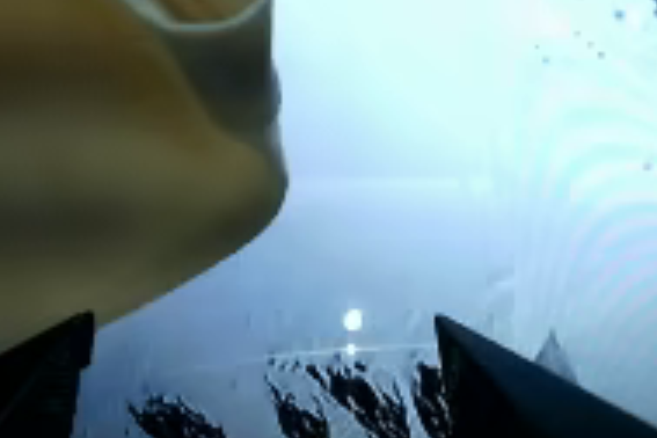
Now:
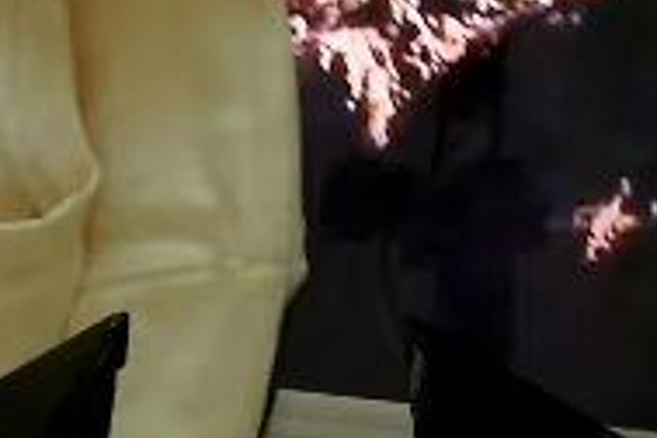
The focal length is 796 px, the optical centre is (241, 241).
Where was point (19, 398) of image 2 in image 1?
on the gripper
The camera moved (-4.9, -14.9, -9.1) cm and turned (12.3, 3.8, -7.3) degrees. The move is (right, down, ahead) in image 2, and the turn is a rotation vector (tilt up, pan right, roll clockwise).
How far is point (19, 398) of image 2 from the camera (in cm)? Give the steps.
In image 1: it moves with the camera, so can't triangulate
Estimated depth ≈ 12.2 cm
